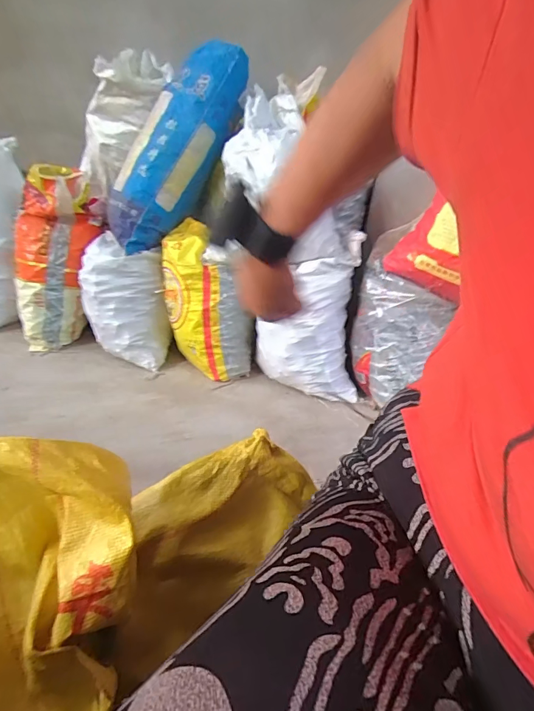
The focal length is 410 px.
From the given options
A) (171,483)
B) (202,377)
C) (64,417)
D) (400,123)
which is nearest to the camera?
(400,123)

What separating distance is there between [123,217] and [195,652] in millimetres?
1151

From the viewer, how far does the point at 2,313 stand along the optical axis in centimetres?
130.9

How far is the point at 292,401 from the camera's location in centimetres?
121.4

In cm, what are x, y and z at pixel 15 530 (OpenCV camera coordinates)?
(-23.3, 16.2, 38.1)

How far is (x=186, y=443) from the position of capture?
101.1 cm

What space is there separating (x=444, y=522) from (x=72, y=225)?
4.088ft

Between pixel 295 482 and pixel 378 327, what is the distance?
72.8cm

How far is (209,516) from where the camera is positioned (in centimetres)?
49.5

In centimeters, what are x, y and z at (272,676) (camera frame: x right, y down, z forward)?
(0.2, 12.8, 16.3)

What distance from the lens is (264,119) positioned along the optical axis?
46.68 inches

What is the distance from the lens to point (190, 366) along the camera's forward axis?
1.32 m

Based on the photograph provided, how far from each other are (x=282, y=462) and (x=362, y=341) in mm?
744

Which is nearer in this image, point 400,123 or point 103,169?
point 400,123

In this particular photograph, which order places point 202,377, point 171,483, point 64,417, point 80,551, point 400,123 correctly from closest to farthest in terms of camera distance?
point 400,123
point 80,551
point 171,483
point 64,417
point 202,377

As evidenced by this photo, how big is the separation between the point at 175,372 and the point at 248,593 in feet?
3.63

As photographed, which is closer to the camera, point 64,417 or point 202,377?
point 64,417

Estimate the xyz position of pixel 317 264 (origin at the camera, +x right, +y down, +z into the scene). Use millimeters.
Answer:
(138, -251, 1131)

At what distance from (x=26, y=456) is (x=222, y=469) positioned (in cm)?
22.9

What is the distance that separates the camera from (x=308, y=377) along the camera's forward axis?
121.2 cm

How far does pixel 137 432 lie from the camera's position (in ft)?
3.36

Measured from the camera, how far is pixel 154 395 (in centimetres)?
116.4
